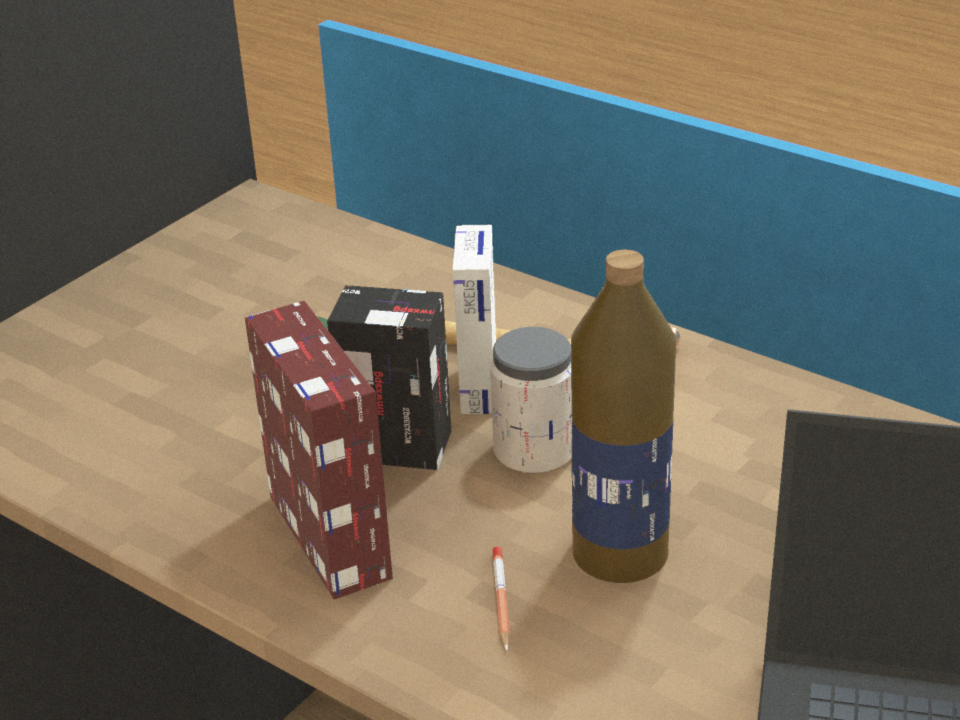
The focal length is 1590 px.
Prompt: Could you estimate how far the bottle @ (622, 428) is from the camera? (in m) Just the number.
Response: 1.32

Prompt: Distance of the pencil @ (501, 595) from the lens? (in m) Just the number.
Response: 1.40

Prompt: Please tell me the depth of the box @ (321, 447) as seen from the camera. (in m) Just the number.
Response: 1.32

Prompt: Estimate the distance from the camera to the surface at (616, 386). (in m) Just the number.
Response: 1.30

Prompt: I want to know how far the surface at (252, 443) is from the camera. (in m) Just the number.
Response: 1.61

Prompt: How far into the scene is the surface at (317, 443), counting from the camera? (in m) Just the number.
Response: 1.32

